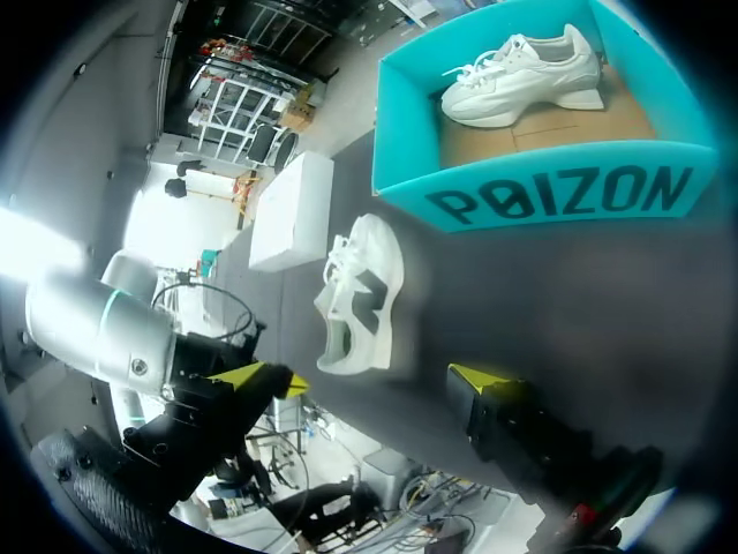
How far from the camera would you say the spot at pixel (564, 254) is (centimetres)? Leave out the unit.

22.0

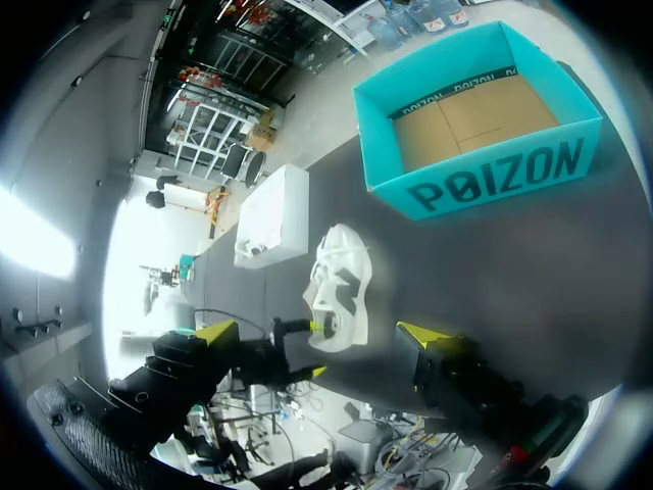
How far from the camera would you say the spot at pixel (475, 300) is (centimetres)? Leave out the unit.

28.3

